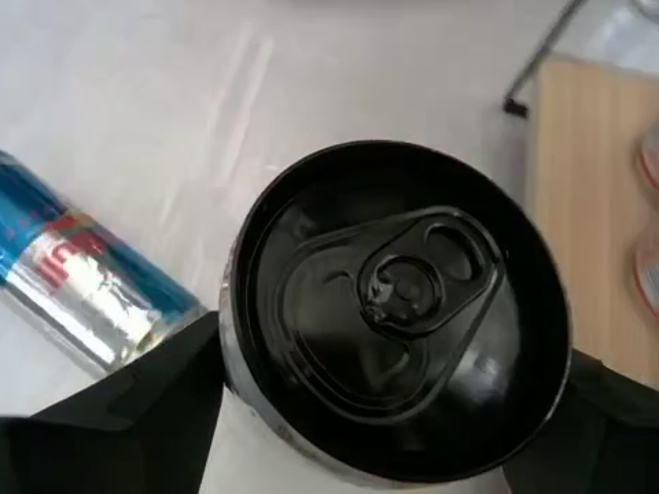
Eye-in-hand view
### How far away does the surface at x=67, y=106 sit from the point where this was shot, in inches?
~10.5 in

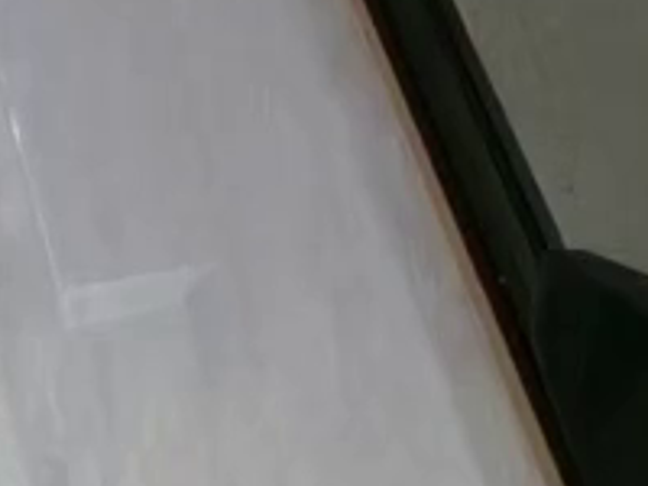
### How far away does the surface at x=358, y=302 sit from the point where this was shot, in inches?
~13.3 in

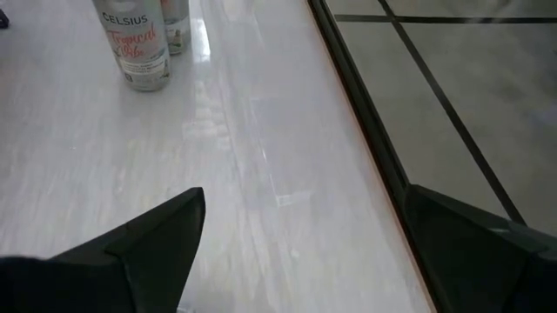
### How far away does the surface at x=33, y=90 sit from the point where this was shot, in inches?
~12.2 in

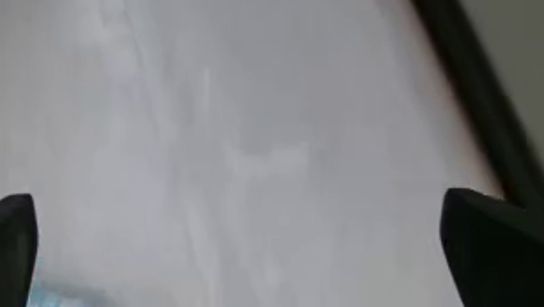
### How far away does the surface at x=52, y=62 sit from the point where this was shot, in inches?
~12.5 in

